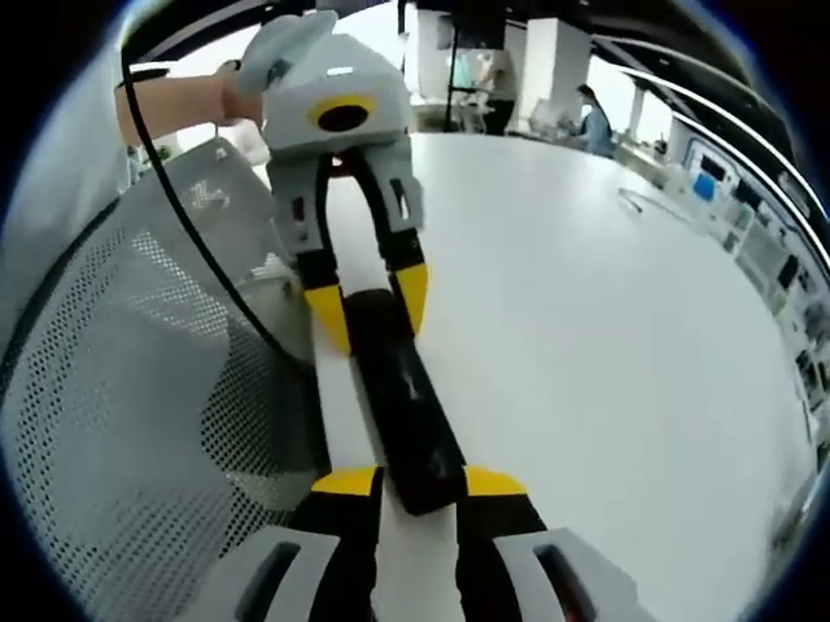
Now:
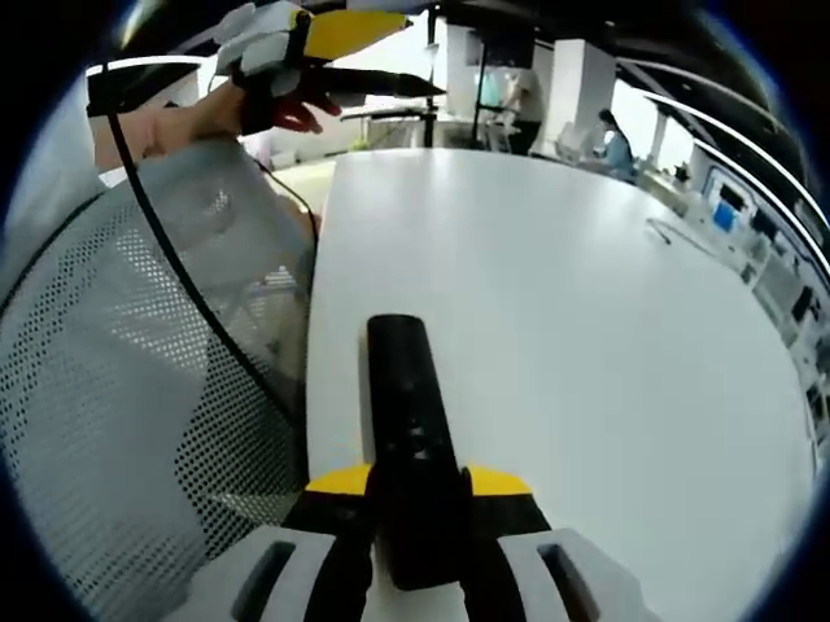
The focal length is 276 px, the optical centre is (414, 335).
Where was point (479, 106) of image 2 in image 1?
[451, 88]
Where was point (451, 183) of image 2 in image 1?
[433, 167]
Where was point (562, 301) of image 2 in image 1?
[542, 271]
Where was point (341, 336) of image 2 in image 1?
hidden
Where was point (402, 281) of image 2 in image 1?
hidden
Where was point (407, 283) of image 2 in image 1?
hidden
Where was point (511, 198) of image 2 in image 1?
[490, 179]
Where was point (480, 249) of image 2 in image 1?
[463, 228]
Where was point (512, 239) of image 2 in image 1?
[493, 217]
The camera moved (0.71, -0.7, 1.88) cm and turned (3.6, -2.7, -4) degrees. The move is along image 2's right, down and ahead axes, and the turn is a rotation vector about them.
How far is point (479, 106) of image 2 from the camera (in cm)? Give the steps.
In image 1: (451, 88)
Lens distortion: too large to triangulate
Depth by eye ≈ 128.9 cm
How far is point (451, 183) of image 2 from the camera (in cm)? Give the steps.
In image 1: (433, 167)
Lens distortion: too large to triangulate
Depth by eye ≈ 39.2 cm
